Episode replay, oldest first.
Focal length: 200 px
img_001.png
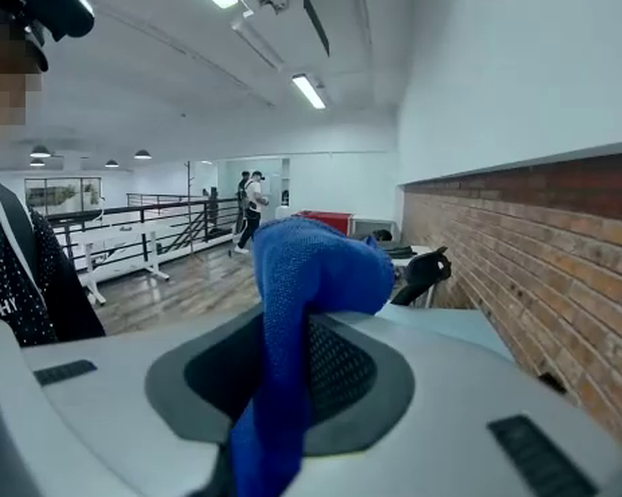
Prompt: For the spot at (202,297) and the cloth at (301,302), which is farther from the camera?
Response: spot at (202,297)

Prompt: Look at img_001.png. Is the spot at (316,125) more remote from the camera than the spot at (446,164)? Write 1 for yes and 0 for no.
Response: 1

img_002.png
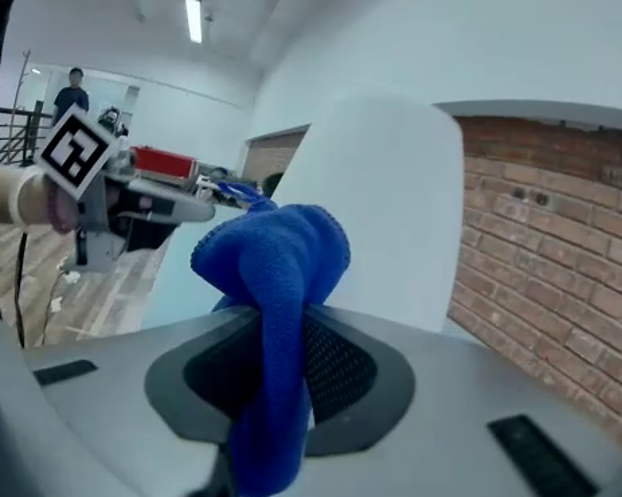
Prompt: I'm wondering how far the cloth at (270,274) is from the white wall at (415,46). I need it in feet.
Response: 3.6

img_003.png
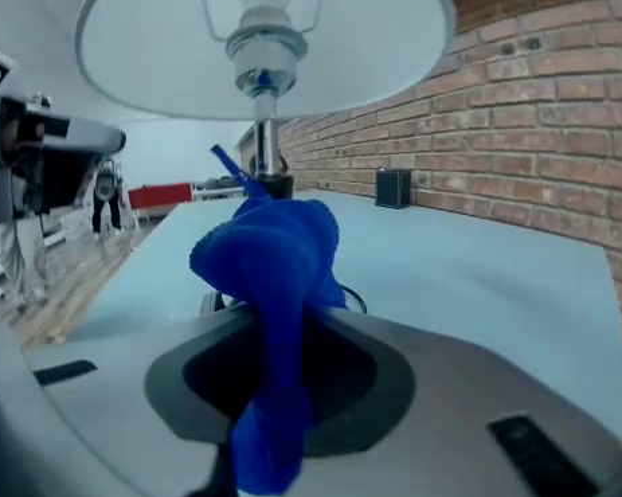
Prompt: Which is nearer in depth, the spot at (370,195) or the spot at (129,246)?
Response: spot at (370,195)

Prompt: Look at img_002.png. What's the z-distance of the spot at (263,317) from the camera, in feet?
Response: 0.3

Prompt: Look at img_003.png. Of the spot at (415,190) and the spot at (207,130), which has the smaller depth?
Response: spot at (415,190)

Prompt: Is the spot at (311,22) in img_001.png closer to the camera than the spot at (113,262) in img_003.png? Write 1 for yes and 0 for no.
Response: 1

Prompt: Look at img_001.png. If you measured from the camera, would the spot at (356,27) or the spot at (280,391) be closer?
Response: spot at (280,391)

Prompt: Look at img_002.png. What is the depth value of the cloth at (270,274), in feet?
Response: 0.3

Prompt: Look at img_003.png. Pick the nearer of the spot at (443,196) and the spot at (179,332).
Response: spot at (179,332)

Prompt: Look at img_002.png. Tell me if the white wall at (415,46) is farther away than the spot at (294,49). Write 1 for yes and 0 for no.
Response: 0

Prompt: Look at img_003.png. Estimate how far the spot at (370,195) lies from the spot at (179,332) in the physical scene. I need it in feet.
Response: 2.9

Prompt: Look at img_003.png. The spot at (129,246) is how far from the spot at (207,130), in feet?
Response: 9.2

